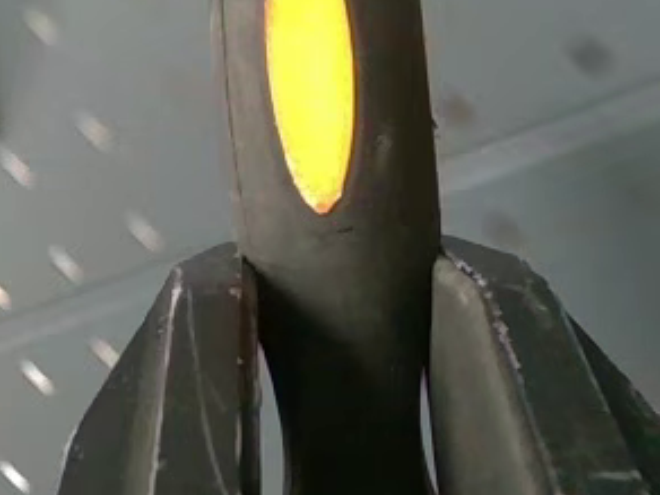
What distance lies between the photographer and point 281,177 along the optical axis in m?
0.089

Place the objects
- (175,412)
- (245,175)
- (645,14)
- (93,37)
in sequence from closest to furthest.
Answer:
(175,412)
(245,175)
(645,14)
(93,37)

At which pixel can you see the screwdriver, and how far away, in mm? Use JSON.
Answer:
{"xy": [315, 211], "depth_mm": 88}

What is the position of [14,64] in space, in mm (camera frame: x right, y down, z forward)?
(-67, -39, 184)

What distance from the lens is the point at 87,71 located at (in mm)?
178

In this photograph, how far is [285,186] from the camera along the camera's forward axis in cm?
8.9

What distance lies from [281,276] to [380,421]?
0.018 meters

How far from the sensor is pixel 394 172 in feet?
0.292

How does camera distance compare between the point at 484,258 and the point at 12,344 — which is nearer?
the point at 484,258

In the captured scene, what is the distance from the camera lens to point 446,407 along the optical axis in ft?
0.289

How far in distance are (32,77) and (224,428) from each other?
0.449ft

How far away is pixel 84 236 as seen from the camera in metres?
0.195

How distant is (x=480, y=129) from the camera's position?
0.511 feet

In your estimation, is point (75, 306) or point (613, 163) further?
point (75, 306)

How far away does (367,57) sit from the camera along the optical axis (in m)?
0.088

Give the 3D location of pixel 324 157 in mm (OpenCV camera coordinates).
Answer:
(-1, -9, 88)

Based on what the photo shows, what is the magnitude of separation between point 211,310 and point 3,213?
0.136 meters

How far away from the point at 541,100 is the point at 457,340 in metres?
0.076
